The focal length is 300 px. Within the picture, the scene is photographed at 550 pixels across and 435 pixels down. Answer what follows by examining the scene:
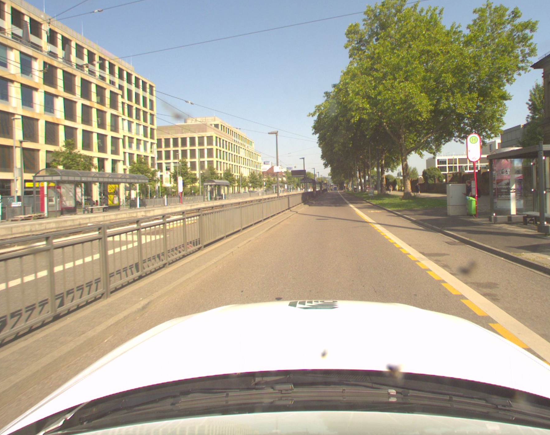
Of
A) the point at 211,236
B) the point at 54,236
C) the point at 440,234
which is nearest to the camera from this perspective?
the point at 211,236

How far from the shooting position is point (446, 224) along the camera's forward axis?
11.0 m

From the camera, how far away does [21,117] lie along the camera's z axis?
124ft

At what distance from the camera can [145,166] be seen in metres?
49.0

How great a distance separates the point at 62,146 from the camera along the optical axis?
42.8 metres

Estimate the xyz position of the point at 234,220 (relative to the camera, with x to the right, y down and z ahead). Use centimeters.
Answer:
(-113, 7, 929)

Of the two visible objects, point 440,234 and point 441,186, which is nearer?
point 440,234

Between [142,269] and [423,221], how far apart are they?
11490 millimetres

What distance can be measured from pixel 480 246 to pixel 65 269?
30.2 ft

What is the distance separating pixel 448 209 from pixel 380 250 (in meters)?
8.30

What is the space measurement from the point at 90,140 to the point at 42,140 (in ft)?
25.6

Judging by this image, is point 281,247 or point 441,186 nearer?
point 281,247

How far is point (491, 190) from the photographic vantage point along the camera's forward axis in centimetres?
983

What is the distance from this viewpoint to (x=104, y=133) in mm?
49739

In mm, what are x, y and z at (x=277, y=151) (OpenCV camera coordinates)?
(230, -3713, 16944)

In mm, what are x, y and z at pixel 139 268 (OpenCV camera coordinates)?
(-2351, 869, 5765)

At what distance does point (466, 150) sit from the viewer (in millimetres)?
11739

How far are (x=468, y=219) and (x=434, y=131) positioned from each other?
16.8 meters

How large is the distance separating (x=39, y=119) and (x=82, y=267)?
143 feet

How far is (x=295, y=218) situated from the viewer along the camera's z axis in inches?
632

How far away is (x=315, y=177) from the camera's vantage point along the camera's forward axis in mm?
51327

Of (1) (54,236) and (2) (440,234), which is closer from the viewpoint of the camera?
(2) (440,234)

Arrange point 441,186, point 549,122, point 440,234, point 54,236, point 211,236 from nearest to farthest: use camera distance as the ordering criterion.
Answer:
point 211,236 < point 440,234 < point 54,236 < point 549,122 < point 441,186
